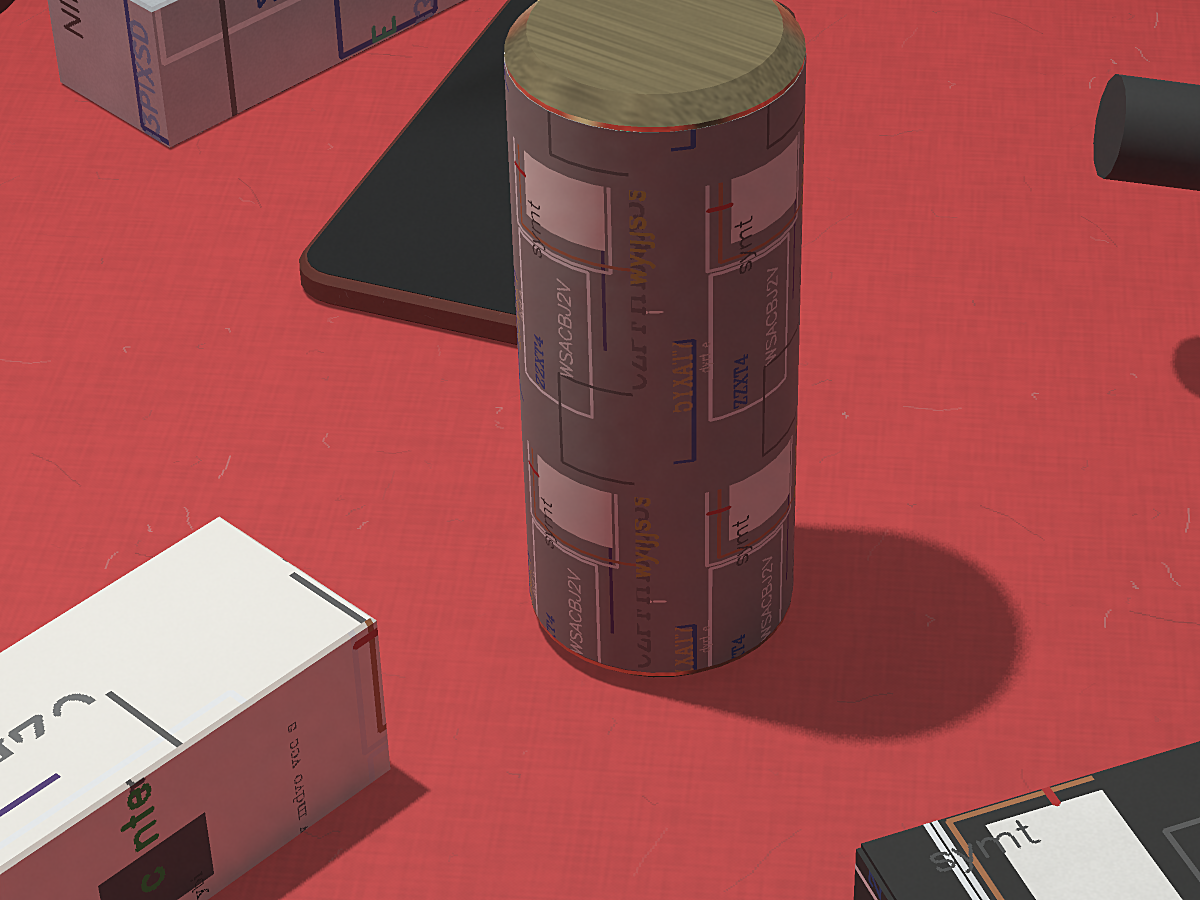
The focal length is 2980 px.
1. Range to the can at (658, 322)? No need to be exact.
approximately 21 in
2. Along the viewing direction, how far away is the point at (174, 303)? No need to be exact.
approximately 27 in
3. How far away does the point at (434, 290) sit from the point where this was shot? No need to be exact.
approximately 27 in
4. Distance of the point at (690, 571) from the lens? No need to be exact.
approximately 22 in
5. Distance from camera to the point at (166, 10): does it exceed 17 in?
yes
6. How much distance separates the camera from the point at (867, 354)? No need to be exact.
approximately 26 in
